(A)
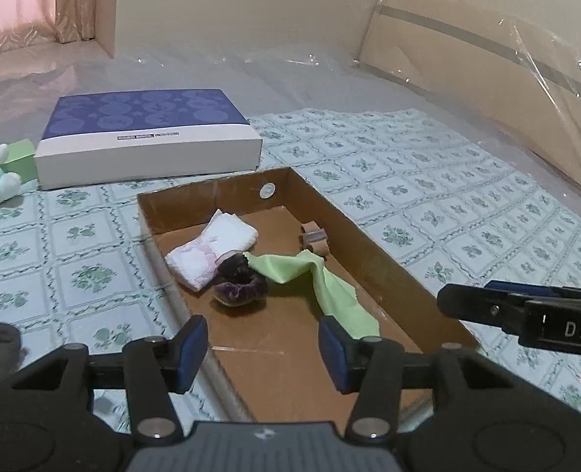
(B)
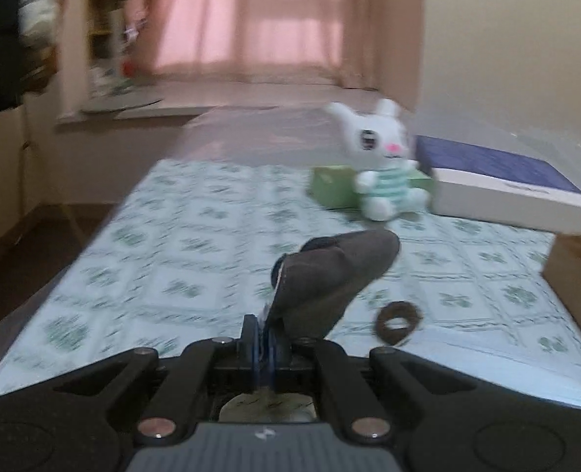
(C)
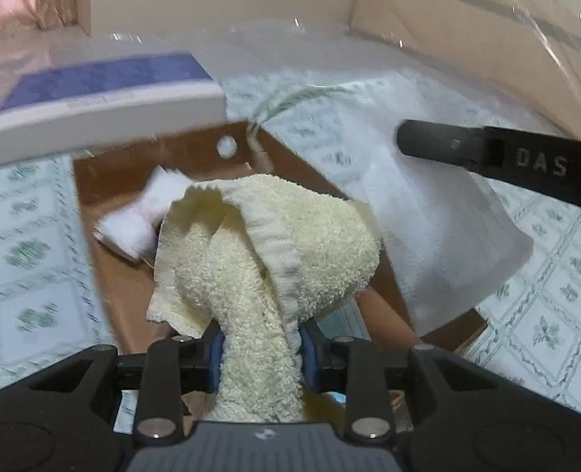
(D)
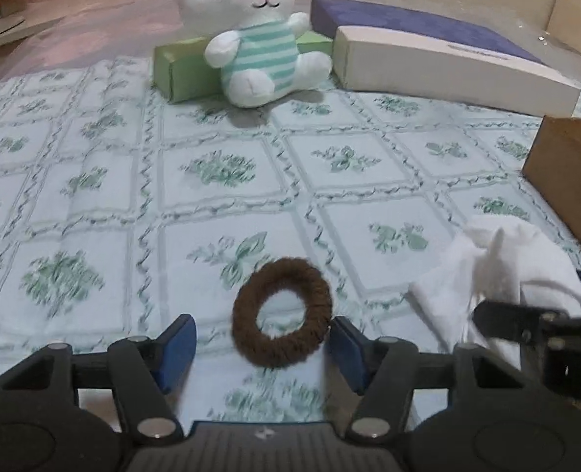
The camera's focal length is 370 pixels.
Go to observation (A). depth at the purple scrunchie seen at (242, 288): 35.1 centimeters
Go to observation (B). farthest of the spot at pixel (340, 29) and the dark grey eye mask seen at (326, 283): The spot at pixel (340, 29)
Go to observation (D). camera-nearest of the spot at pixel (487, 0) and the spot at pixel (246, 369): The spot at pixel (246, 369)
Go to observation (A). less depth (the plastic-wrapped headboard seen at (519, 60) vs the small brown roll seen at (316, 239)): The small brown roll
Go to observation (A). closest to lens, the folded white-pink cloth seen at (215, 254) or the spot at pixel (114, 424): The spot at pixel (114, 424)
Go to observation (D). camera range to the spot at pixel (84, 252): 18.5 centimeters
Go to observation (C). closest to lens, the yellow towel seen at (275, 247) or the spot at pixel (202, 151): The yellow towel seen at (275, 247)
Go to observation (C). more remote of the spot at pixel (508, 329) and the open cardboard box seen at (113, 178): The open cardboard box seen at (113, 178)
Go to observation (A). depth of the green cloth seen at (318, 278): 36.5 centimeters
